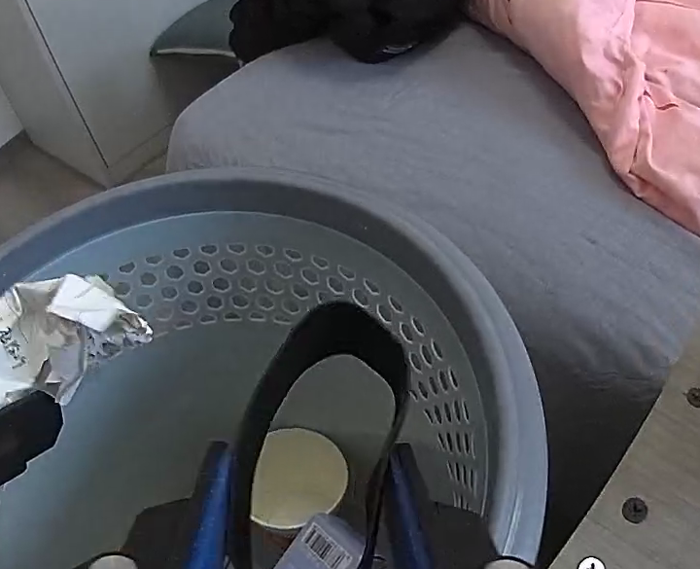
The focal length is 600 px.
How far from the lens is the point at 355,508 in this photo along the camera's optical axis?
0.34 meters

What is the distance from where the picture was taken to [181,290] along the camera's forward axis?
30.2cm

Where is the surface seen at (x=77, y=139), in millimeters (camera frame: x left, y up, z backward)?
(685, 375, -1375)

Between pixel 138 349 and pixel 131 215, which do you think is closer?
pixel 131 215

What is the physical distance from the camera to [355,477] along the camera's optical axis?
1.158ft

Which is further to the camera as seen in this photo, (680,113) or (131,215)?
(680,113)

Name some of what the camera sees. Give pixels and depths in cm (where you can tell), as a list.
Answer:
- bin (495,339): 18.2 cm
- black elastic band (325,399)
- paper cup (300,477): 35.1 cm

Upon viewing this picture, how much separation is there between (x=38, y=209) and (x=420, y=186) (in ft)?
4.33

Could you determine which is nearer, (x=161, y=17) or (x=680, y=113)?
(x=680, y=113)

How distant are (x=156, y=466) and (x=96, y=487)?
44 millimetres

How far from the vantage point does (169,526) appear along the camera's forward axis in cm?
8.9

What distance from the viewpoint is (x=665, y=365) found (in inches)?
13.74

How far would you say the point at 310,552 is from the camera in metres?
0.31

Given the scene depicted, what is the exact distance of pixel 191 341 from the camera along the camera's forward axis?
0.32 m

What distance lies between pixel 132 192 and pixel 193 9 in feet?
4.07

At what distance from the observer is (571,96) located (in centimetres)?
50.8

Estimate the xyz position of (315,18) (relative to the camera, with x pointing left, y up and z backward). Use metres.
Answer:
(0.037, 0.313, -0.656)

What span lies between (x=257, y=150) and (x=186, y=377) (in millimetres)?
305
